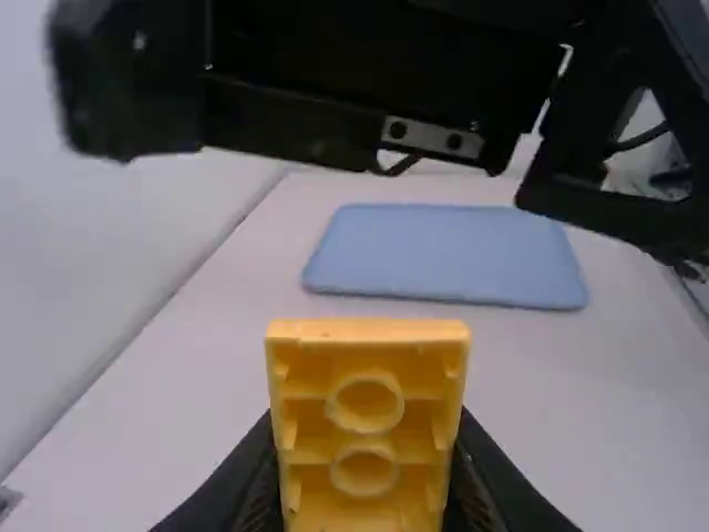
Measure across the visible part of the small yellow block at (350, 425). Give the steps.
Actual size ≈ 3.2 cm
Edge pixels: (273, 425), (458, 425)
Apparent size = 458 - 273 = 185 px
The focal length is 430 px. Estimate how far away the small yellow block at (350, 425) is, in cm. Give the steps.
Distance from the camera = focal length · actual size / apparent size = 430 · 3.2 / 185 = 7.4 cm
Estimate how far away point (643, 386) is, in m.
0.439
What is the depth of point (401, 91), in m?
0.130
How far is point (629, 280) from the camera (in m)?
0.590
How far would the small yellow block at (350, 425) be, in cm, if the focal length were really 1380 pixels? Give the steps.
Distance from the camera = focal length · actual size / apparent size = 1380 · 3.2 / 185 = 23.9 cm
